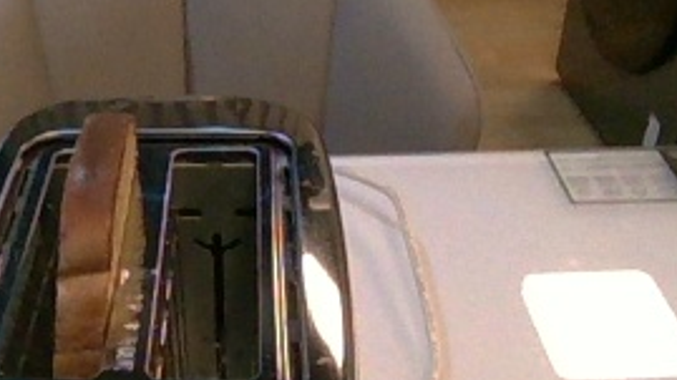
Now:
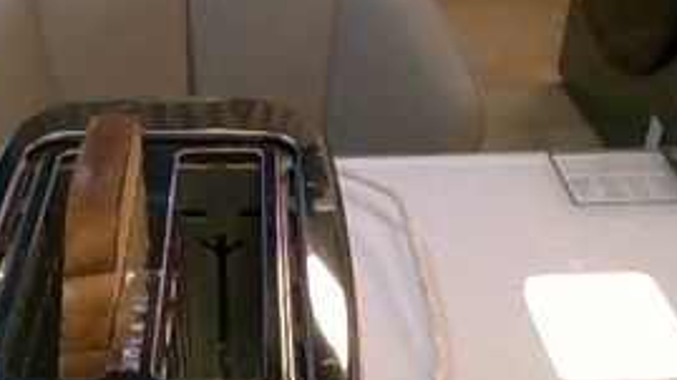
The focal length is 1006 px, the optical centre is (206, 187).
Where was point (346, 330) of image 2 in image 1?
[341, 329]
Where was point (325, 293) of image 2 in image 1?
[321, 291]
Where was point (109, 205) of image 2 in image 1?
[104, 203]
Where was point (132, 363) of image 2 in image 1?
[127, 362]
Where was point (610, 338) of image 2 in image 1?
[607, 336]
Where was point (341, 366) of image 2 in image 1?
[336, 364]
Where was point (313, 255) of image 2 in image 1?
[308, 254]
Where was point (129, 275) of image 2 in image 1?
[124, 274]
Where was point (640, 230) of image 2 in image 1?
[637, 228]
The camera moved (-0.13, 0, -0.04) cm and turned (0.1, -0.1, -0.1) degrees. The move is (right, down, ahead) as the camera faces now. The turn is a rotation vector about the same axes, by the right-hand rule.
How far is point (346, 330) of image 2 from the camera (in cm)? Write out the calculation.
In image 1: (341, 329)
Lens distortion: small
Corrected for the turn = (341, 329) rotated by (-0.1, 0.1, 0.1) degrees = (343, 331)
Disparity in x = 343 - 346 = -3 px, too small to triangulate
Depth by eye ≈ 34.9 cm
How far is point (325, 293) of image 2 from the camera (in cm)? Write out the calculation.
In image 1: (321, 291)
Lens distortion: small
Corrected for the turn = (321, 291) rotated by (-0.1, 0.1, 0.1) degrees = (323, 293)
Disparity in x = 323 - 325 = -2 px, too small to triangulate
Depth by eye ≈ 36.5 cm
